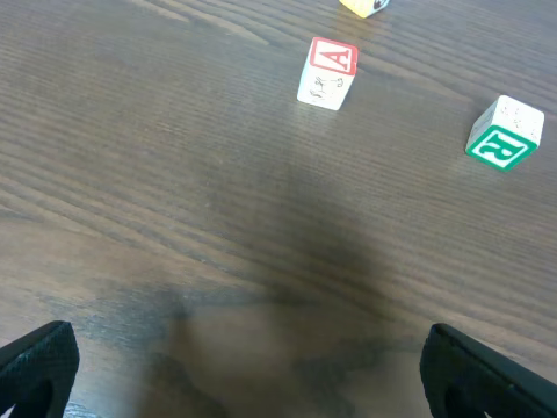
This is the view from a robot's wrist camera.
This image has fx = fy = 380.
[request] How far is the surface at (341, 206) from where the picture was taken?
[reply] approximately 22.3 cm
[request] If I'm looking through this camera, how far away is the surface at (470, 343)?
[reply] approximately 8.4 cm
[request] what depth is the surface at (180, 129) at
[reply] approximately 22.6 cm
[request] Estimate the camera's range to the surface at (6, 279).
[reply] approximately 16.6 cm
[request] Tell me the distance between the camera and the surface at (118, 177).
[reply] approximately 20.3 cm
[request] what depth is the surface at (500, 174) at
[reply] approximately 26.1 cm
